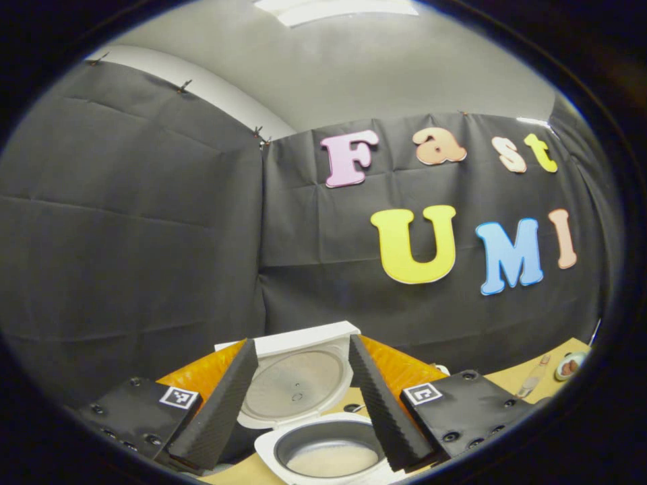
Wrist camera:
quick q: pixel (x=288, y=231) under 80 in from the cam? yes
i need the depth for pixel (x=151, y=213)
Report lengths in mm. approx. 529 mm
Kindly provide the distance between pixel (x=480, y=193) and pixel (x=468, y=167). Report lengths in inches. approx. 6.1 in
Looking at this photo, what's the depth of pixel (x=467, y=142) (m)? approx. 0.799 m
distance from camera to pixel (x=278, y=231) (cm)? approx. 99.0 cm
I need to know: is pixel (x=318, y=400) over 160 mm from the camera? yes
